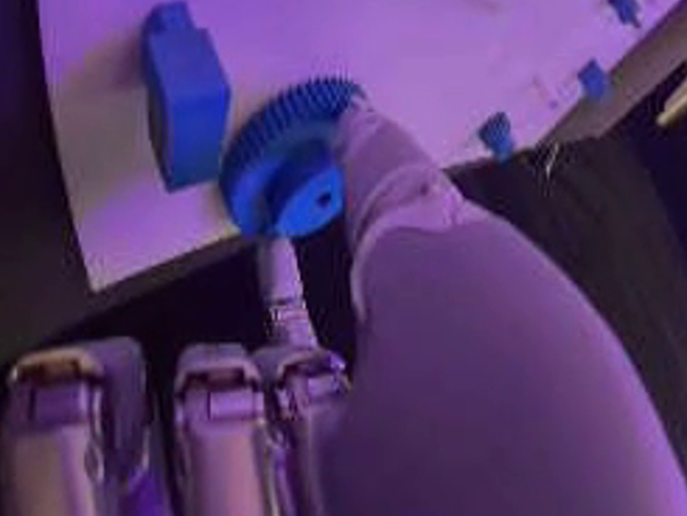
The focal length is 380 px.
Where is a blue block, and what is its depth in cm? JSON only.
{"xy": [186, 93], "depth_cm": 5.7}
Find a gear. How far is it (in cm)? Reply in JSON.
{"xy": [287, 152], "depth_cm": 11.5}
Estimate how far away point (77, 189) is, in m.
0.080
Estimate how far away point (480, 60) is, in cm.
16.2
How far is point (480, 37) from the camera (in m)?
0.144
